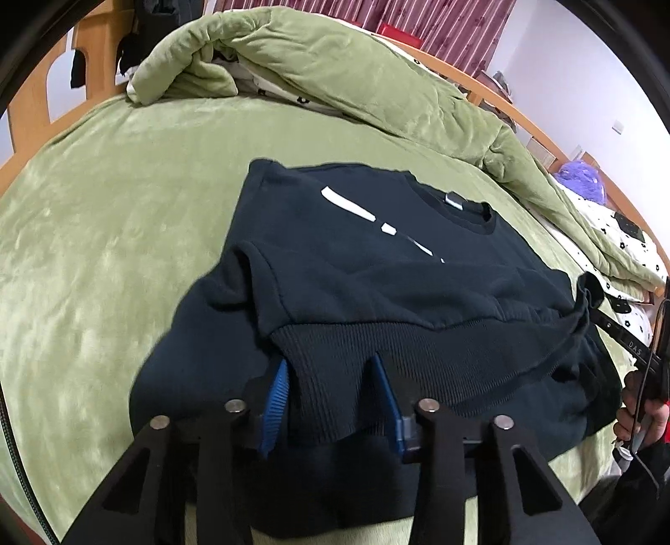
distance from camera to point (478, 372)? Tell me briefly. 14.0 centimetres from the camera.
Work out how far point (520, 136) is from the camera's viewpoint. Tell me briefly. It's roughly 131.6 centimetres from the lens.
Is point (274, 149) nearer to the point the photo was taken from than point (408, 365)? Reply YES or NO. NO
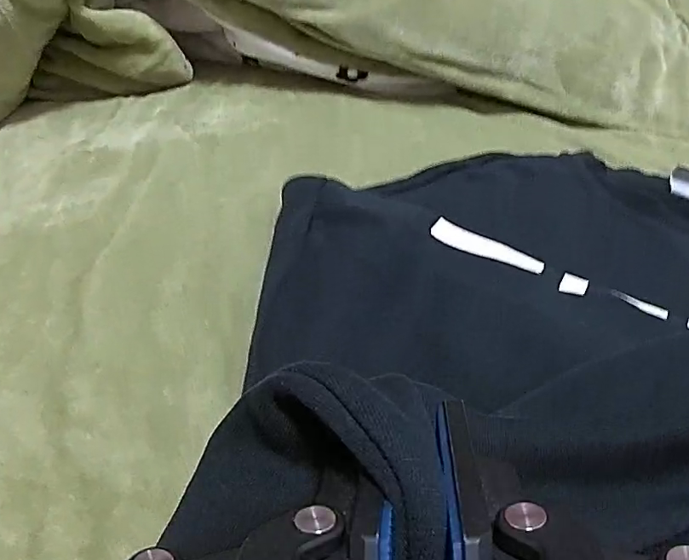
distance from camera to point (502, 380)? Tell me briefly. 19.0 centimetres from the camera.
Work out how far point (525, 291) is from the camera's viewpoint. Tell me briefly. It's roughly 22.5 centimetres from the lens.
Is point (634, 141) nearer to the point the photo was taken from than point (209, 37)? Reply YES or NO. YES
